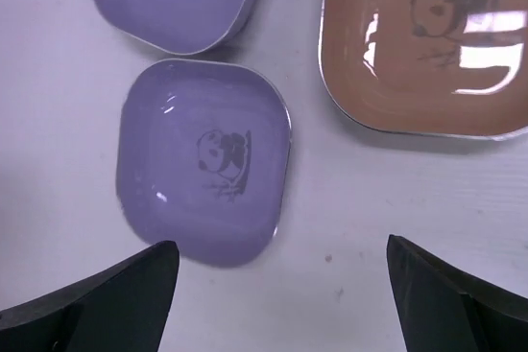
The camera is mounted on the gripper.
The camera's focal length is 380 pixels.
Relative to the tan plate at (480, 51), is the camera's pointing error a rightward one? no
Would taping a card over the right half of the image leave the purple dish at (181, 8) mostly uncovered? yes
